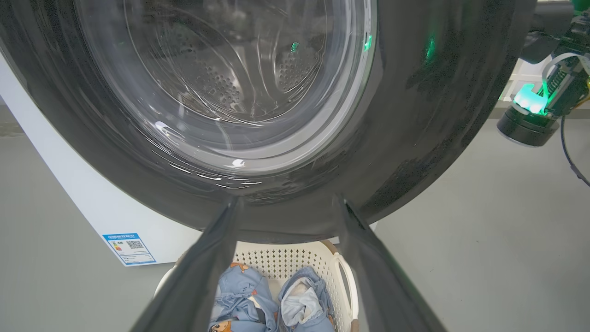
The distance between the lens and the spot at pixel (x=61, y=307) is 425mm.
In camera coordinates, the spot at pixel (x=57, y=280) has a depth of 470mm.
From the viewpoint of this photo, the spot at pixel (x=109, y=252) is 533mm away.
